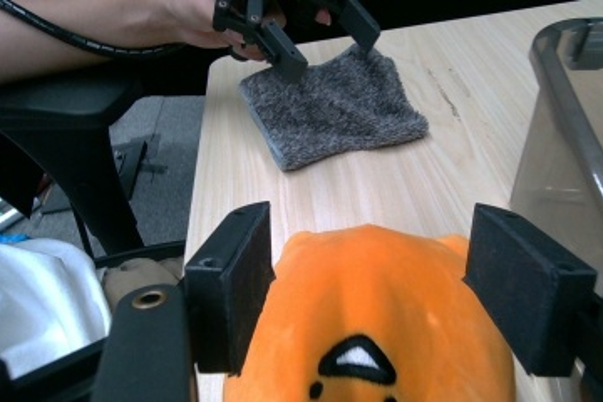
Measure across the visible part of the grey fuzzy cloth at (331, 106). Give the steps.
Real size ≈ 14.5 cm
Edge pixels: (259, 127), (403, 87)
Apparent size = √((403 − 259)² + (127 − 87)²) = 149 px
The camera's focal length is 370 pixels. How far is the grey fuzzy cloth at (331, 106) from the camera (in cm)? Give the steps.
Depth = focal length × real size ÷ apparent size = 370 × 14.5 ÷ 149 = 36.0 cm
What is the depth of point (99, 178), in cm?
44.5
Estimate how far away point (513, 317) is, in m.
0.081
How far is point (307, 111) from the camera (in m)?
0.336
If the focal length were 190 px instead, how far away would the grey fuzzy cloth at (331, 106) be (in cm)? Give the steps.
Depth = focal length × real size ÷ apparent size = 190 × 14.5 ÷ 149 = 18.5 cm
